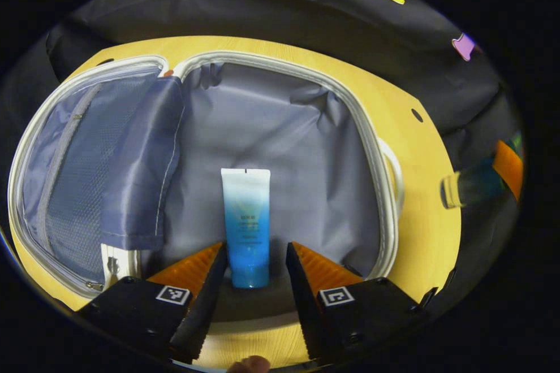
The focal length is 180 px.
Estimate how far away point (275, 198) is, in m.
0.177
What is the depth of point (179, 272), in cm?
8.9
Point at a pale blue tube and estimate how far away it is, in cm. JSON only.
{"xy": [249, 244], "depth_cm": 13.4}
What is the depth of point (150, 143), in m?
0.107
